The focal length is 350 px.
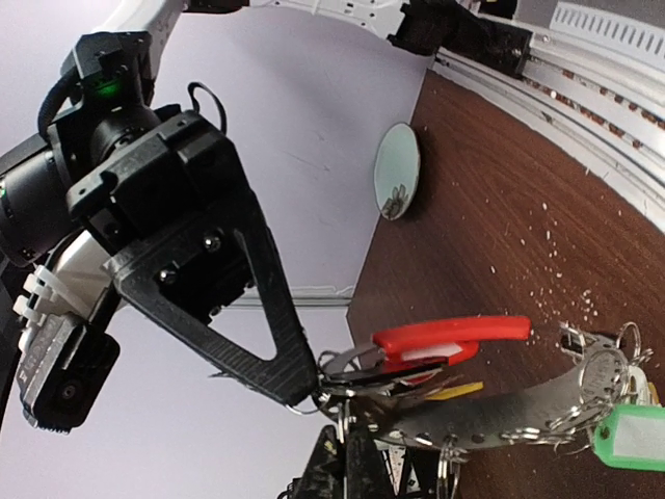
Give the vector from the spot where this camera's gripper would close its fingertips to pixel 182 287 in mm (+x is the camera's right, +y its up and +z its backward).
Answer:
(-62, 42, -30)

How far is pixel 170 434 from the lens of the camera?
2.138 feet

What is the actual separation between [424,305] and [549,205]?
306 mm

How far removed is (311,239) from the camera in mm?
892

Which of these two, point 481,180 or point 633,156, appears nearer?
point 633,156

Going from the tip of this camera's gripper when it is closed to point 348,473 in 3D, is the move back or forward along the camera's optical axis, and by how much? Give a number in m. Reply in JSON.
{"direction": "back", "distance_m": 0.026}

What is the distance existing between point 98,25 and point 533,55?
0.703 metres

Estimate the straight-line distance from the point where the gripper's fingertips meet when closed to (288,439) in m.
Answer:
0.727

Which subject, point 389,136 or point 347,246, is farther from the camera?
point 347,246

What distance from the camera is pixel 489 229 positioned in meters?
0.440

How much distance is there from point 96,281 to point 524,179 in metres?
0.426

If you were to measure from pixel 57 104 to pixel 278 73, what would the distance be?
0.512 meters

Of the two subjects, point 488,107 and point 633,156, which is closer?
point 633,156

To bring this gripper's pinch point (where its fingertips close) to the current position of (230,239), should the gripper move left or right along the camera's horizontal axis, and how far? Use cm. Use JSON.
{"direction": "left", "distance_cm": 4.3}

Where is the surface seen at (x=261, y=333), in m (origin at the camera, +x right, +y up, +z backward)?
(-0.220, -0.199, -0.917)

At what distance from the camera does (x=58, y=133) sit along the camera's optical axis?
0.152m

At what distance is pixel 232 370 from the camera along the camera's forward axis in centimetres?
10.8

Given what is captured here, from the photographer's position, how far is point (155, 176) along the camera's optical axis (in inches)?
4.26

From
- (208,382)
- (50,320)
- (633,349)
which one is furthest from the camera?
(208,382)

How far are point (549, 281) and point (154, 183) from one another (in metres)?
0.376

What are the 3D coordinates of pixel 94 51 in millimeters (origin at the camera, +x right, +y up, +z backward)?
(-153, 128, -151)

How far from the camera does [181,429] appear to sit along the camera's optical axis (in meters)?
0.667

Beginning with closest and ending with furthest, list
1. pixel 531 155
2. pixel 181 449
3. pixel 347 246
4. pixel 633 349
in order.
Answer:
1. pixel 633 349
2. pixel 531 155
3. pixel 181 449
4. pixel 347 246

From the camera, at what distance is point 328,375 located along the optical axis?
0.116 meters

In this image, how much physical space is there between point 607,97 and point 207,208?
1.205 feet

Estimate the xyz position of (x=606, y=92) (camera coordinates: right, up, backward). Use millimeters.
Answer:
(263, 167, -252)

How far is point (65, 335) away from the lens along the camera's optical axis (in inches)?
4.23
